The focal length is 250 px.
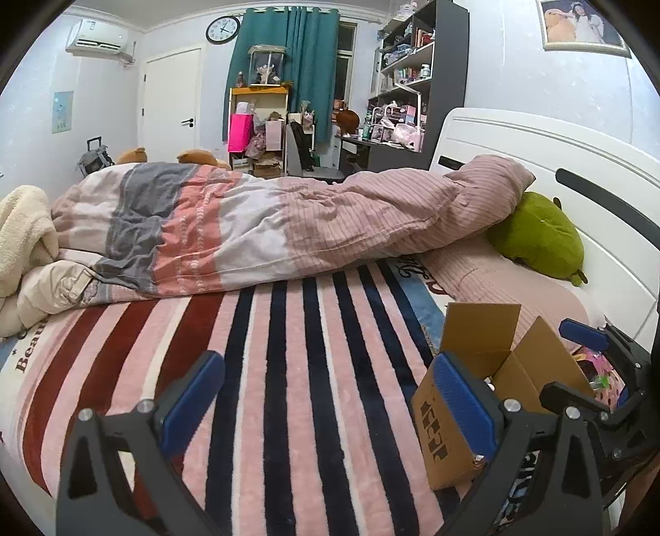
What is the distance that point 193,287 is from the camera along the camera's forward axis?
0.49 metres

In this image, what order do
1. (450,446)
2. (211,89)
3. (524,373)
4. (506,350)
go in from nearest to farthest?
(450,446) < (524,373) < (506,350) < (211,89)

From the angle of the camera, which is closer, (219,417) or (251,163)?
(219,417)

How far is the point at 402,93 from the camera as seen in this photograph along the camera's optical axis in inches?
64.51

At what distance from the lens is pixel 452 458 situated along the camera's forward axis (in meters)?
0.20

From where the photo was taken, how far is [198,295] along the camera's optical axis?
500 millimetres

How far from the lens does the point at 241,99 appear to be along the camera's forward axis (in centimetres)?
209.3

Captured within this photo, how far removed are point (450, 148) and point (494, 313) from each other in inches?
49.97

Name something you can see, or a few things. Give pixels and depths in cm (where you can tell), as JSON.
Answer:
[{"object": "white headboard", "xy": [557, 153]}, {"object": "rolled duvet", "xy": [268, 231], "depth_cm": 54.1}, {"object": "box", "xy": [483, 371], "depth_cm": 31.0}, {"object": "green plush", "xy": [536, 239], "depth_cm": 51.1}, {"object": "bedspread", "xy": [289, 371], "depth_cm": 37.5}]

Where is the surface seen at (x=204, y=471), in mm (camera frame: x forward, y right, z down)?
(213, -151, 234)

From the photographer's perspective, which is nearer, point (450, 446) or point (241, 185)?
point (450, 446)

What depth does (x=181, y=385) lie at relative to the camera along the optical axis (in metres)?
0.08

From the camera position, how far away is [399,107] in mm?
1748

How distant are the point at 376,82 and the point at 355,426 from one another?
9.473ft

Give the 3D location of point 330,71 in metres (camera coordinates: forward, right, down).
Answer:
(2.061, 0.014, -2.252)

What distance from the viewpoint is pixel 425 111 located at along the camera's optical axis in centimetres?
135.4

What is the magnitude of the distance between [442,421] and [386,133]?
169.7cm

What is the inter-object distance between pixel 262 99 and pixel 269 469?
116.81 inches
